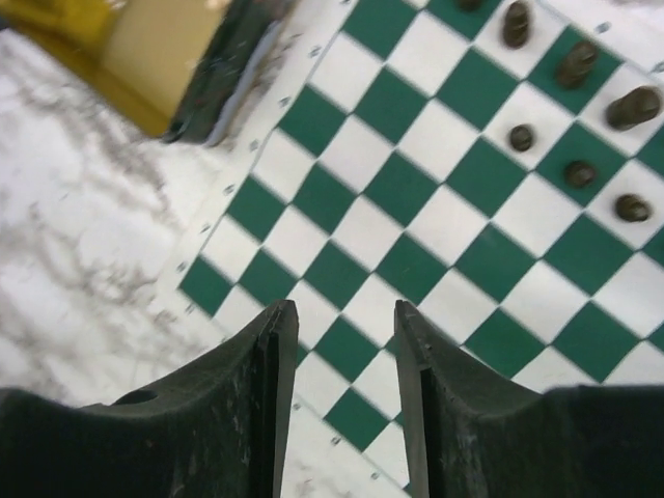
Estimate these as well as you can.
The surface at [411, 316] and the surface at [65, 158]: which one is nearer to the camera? The surface at [411, 316], I think.
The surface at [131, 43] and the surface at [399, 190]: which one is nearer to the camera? The surface at [399, 190], I think.
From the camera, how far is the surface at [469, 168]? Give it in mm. Close to 269 mm.
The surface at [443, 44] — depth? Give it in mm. Maybe 264 mm.
